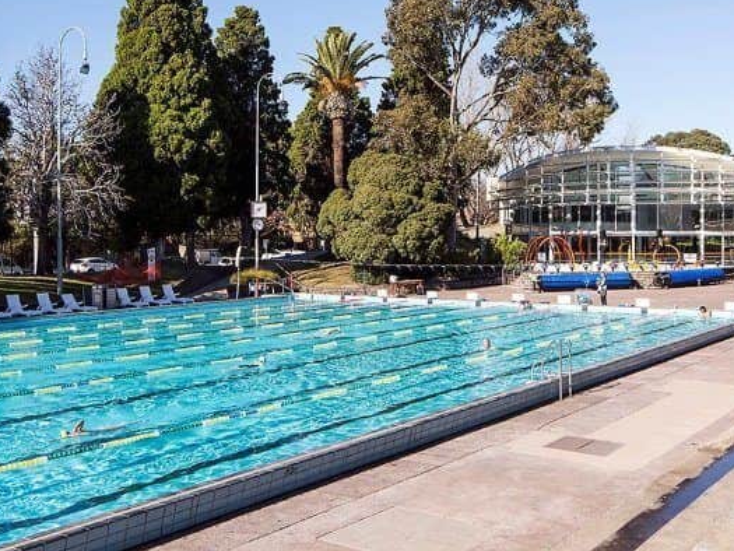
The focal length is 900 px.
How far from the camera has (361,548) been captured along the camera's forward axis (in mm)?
8390

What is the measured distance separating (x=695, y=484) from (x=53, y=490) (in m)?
7.56

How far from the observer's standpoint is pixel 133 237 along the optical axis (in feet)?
142

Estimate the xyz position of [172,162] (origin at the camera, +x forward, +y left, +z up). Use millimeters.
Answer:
(42285, 9132, 5333)

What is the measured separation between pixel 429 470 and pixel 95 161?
32.6 meters

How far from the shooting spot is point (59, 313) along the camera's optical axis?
3083 cm

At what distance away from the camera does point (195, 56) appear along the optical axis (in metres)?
43.1

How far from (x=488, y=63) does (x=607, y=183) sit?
974cm

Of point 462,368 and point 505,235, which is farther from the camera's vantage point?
point 505,235

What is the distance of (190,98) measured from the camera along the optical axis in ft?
139

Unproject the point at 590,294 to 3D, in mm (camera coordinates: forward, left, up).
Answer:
(35551, -8932, -734)

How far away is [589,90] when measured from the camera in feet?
144

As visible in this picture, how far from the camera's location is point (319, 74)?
170 ft

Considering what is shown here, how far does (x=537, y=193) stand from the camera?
52.5 metres

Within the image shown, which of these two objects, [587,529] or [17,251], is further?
[17,251]

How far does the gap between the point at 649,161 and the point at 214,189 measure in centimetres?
2377

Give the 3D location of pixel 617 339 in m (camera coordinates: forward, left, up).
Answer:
(24.09, -6.75, -1.70)

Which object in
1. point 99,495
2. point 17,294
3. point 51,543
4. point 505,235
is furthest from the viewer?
point 505,235

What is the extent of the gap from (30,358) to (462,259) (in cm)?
2574

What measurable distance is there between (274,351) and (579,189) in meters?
32.8

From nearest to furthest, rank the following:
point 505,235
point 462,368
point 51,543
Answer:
point 51,543, point 462,368, point 505,235

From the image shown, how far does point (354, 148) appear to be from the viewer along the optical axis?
192 feet

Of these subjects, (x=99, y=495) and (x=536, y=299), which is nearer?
(x=99, y=495)
